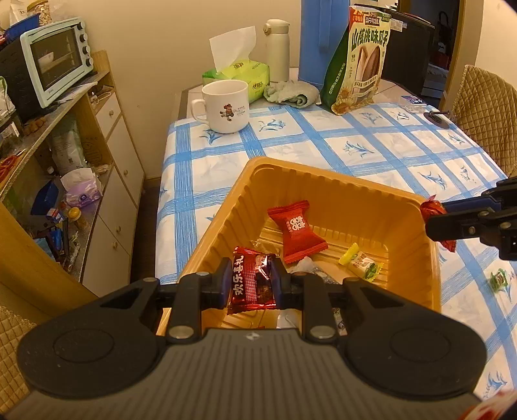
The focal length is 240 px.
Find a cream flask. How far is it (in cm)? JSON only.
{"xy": [278, 48], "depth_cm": 55.0}
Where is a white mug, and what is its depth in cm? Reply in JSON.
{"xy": [226, 107], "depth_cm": 37.9}
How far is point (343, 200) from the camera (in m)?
0.25
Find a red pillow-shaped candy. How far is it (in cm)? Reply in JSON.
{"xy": [296, 231], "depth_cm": 24.4}
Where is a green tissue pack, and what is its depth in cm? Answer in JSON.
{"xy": [239, 74], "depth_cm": 46.7}
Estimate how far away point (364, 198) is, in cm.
24.1
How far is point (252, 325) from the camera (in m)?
0.21
